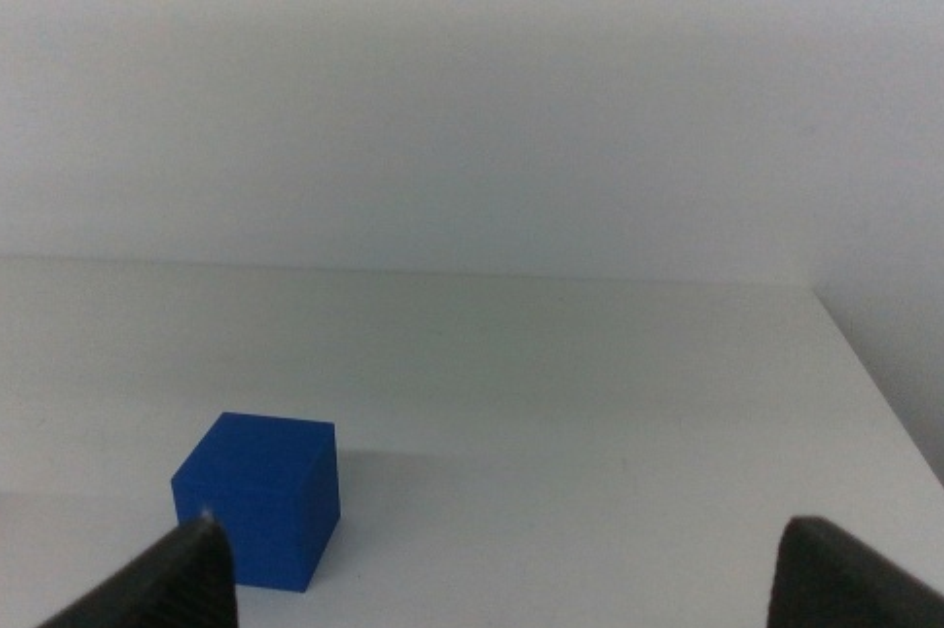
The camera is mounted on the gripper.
1. Can you estimate how wide the blue cube actually is?
7.3 cm
2. Tell me the distance between the camera and the blue cube.
33.7 cm
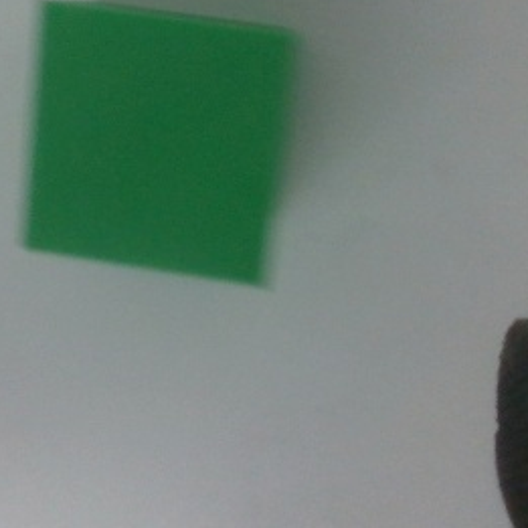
3. Can you estimate how wide the green cube actually is?
5.2 cm
4. Tell me the distance between the camera and the green cube.
18.4 cm
